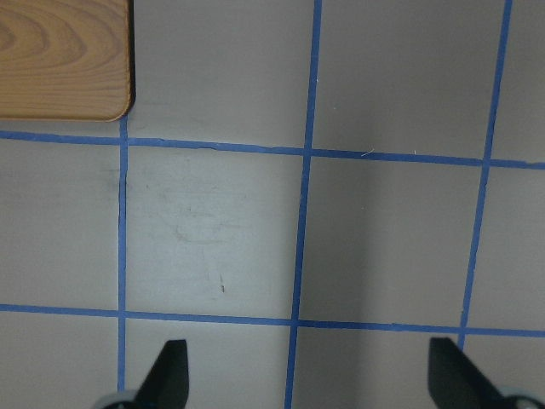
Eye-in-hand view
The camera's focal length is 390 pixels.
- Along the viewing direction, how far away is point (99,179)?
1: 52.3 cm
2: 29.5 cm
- 1
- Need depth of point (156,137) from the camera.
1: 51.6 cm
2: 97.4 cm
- 1
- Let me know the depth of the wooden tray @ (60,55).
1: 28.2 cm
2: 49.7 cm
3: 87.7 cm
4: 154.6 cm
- 2
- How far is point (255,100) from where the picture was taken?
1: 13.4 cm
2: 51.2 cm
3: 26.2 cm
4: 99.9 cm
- 2
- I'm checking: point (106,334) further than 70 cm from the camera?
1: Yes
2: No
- 2
